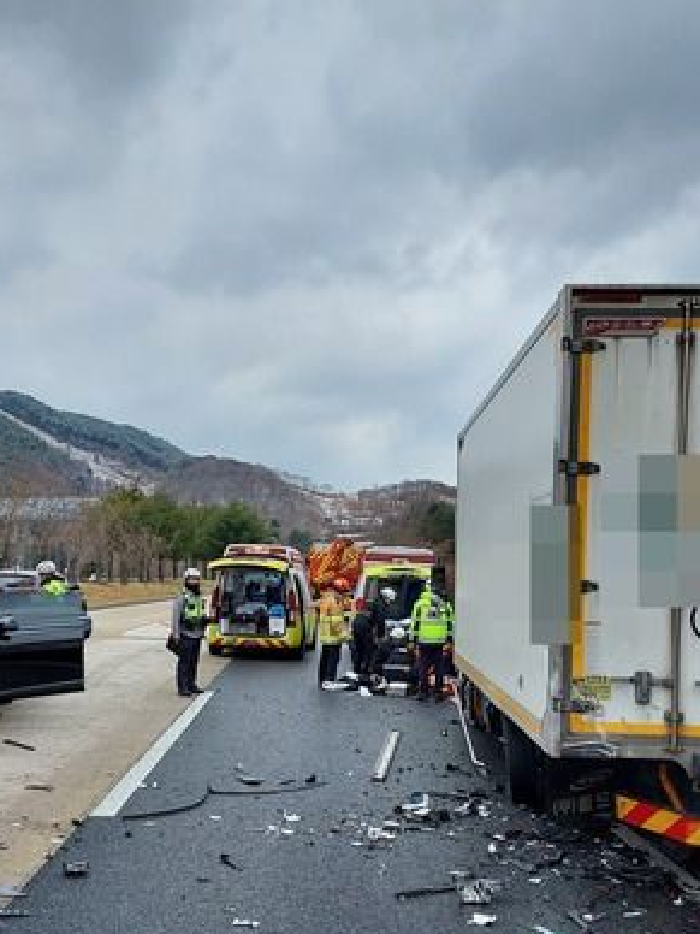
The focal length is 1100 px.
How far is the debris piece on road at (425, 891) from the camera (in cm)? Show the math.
Opposite edges: (394, 896), (456, 887)
Physical size: about 33.5 cm
Apparent size = sqrt((456 - 394)^2 + (896 - 887)^2) = 63 px
Distance from the camera = focal length * physical size / apparent size = 1100 * 33.5 / 63 = 584.9 cm
